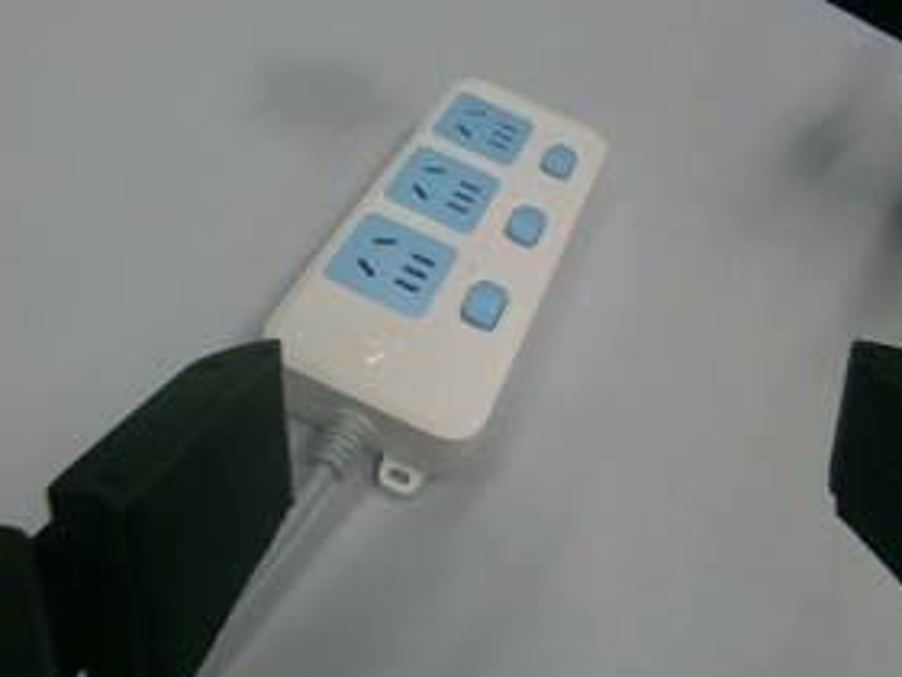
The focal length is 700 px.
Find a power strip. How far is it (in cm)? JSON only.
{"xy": [401, 320], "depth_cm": 21.6}
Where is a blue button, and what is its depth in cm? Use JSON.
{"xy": [488, 298], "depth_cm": 22.9}
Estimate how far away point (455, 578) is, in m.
0.204
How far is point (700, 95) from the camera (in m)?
0.394
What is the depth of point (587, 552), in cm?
21.9
